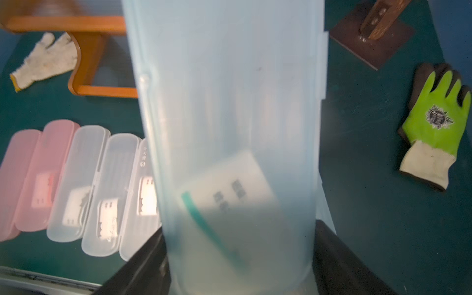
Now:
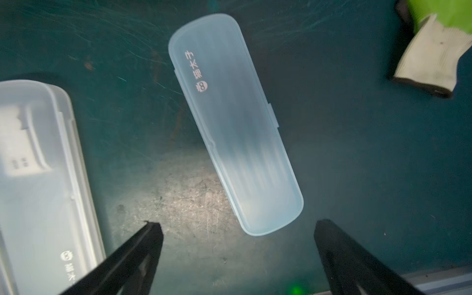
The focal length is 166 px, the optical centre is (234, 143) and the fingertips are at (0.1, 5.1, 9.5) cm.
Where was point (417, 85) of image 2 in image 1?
[417, 178]
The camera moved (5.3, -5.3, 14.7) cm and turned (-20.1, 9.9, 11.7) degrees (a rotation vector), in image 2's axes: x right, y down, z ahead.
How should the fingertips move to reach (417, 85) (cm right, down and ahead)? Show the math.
In image 1: (417, 178)
Lens distortion: small
Corrected for the turn = (417, 178) rotated by (20.1, -9.9, -11.7) degrees = (364, 88)
Shift in x = 364 - 417 = -53 px
Pixels from centre = 364 - 234 = 130 px
Depth = (focal length × move right - pixels from centre × move ahead) / shift = (166 × 5.3 - 130 × 14.7) / (-53) = (879.8 - 1911) / (-53) = -1031.2 / (-53) = 19.5 cm
Right of the camera ≈ 21.6 cm
Down from the camera ≈ -6.3 cm
Offset = (right, down, depth) - fingertips = (21.6, -6.3, 19.5) - (0.1, 5.1, 9.5) = (21.5, -11.4, 10.0) cm
Between the fingers? no
